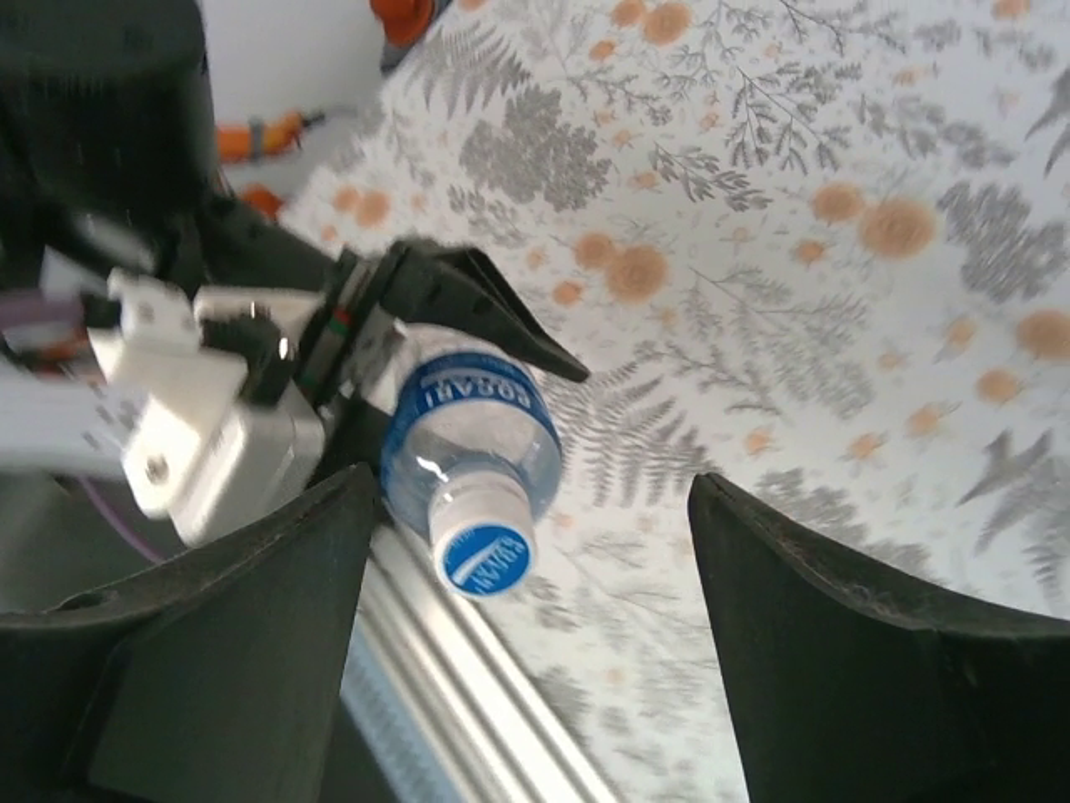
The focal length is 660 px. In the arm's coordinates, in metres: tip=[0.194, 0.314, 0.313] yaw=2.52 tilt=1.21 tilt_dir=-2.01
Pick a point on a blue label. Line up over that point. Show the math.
Blue label: pixel (489, 559)
Where the gripper would land: (749, 561)
Gap right in the image ≈ -0.028 m
Gap up in the image ≈ -0.015 m
Image right, in the arm's axes = (cos(yaw), sin(yaw)) = (cos(2.52), sin(2.52)) = (-0.813, 0.582)
Image up, in the arm's axes = (-sin(yaw), cos(yaw)) = (-0.582, -0.813)
Move = gap right × image right + gap up × image up = -0.028 × (-0.813, 0.582) + (-0.015) × (-0.582, -0.813) = (0.031, -0.004) m
New position = tip + move = (0.194, 0.314) + (0.031, -0.004) = (0.225, 0.310) m
Distance to move = √(0.031² + (-0.004)²) = 0.031 m
Lined up already (within 0.02 m)? 0.031 ≥ 0.02, so no
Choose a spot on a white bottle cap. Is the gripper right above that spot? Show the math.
White bottle cap: pixel (480, 522)
Where the gripper would land: (749, 561)
Gap right in the image ≈ -0.026 m
Gap up in the image ≈ -0.005 m (measured in the arm's xy plane; from this camera angle, the point appears above the landing spot)
Image right, in the arm's axes = (cos(yaw), sin(yaw)) = (cos(2.52), sin(2.52)) = (-0.813, 0.582)
Image up, in the arm's axes = (-sin(yaw), cos(yaw)) = (-0.582, -0.813)
Move = gap right × image right + gap up × image up = -0.026 × (-0.813, 0.582) + (-0.005) × (-0.582, -0.813) = (0.024, -0.011) m
New position = tip + move = (0.194, 0.314) + (0.024, -0.011) = (0.218, 0.303) m
Distance to move = √(0.024² + (-0.011)²) = 0.026 m
Lined up (within 0.02 m)? 0.026 ≥ 0.02, so no
